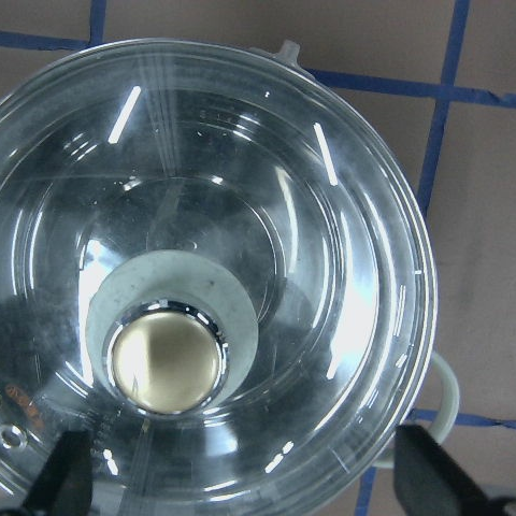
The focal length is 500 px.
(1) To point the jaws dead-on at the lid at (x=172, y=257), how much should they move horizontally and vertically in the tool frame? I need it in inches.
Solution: To line the gripper up with the lid at (x=172, y=257) in its own frame, it should move 0.9 in left and 2.1 in up.
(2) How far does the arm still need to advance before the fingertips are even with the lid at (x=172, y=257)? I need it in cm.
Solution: It's 3.9 cm.
